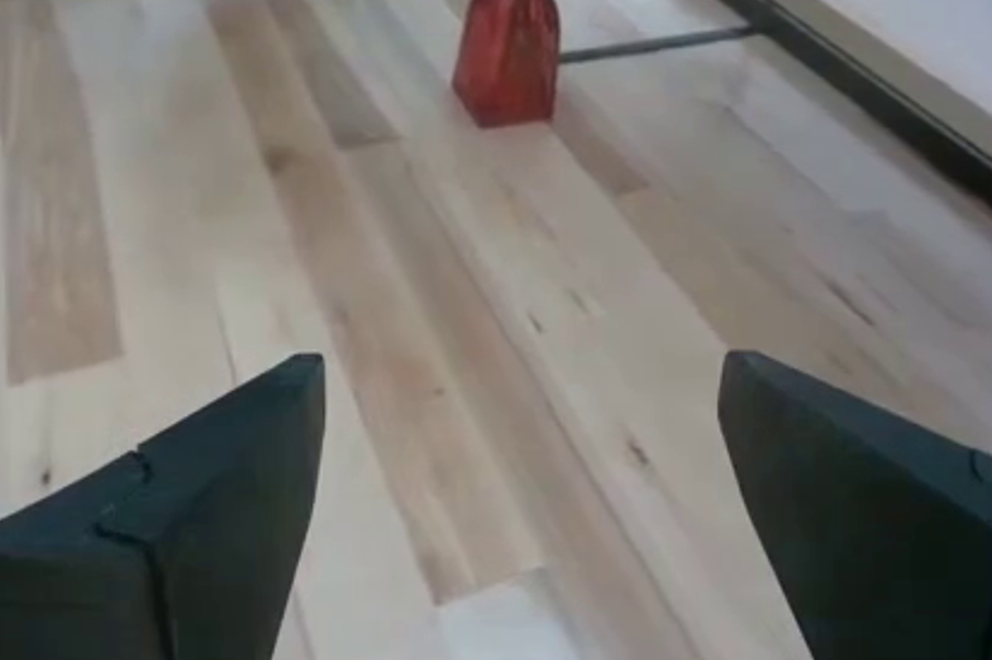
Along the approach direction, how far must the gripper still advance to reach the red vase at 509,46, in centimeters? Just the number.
37.5
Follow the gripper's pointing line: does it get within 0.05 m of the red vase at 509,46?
yes
